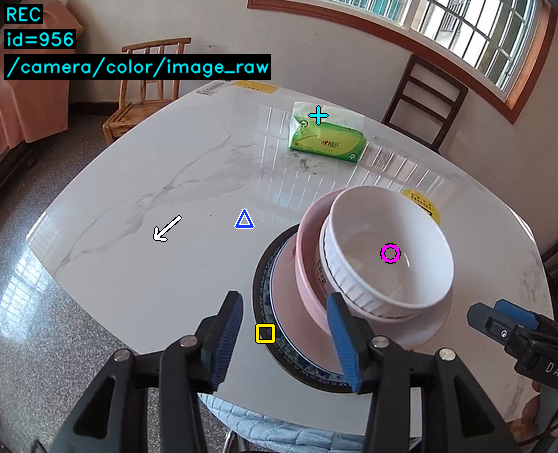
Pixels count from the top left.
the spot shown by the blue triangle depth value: 12 in
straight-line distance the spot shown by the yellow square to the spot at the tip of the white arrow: 7 in
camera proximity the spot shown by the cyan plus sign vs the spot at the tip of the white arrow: the spot at the tip of the white arrow
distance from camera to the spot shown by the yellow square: 8 in
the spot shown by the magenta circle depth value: 7 in
